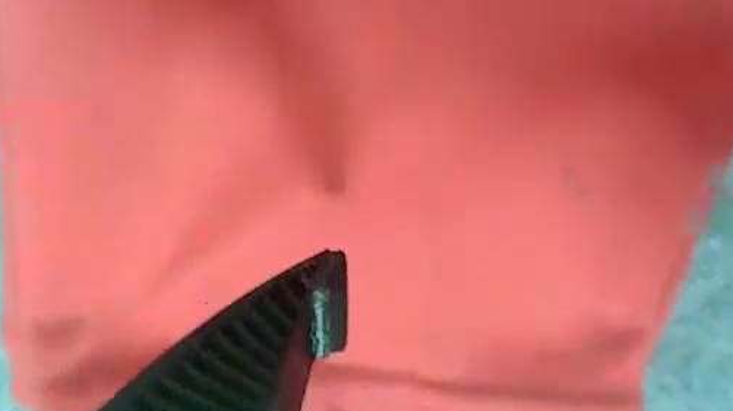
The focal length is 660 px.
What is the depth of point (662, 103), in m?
0.149
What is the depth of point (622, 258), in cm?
16.8
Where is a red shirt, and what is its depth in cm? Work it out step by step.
Pixel: (341, 75)
Opposite edges: (0, 163), (724, 163)
Size in the image = 724 − 0 = 724 px
True size ≈ 17.1 cm
Distance = focal length × true size ÷ size in the image = 660 × 17.1 ÷ 724 = 15.6 cm
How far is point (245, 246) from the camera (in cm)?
16.7
